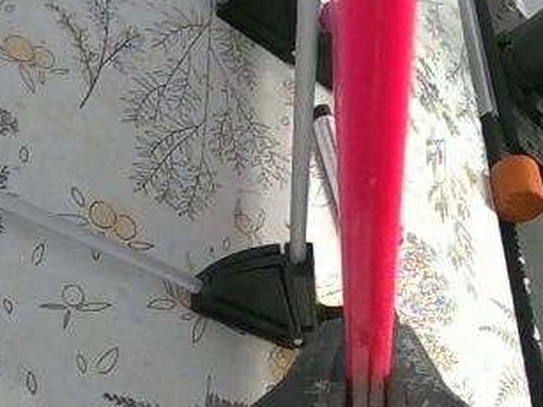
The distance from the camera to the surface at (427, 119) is 43.6 cm.
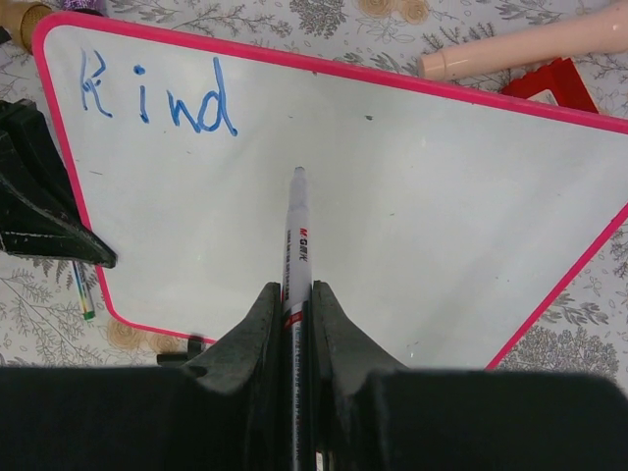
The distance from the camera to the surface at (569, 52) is 42.7 cm.
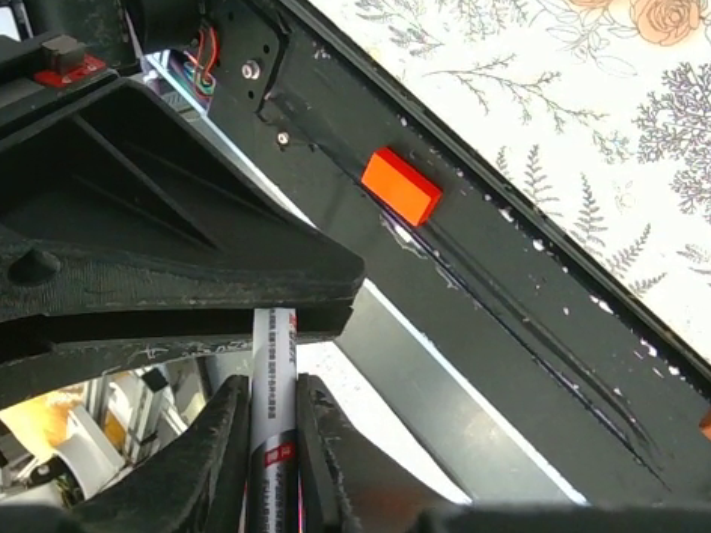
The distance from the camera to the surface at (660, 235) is 35.7 cm.
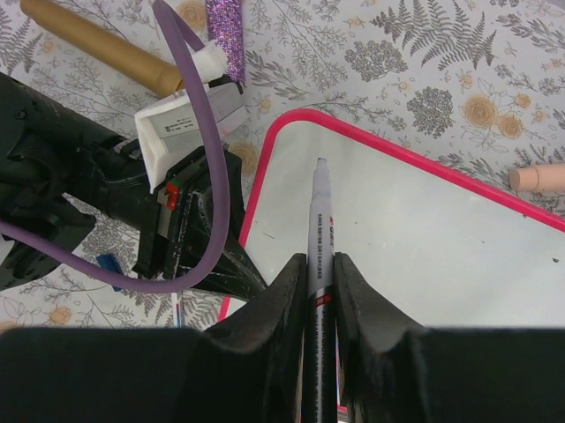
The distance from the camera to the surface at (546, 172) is 39.6 cm.
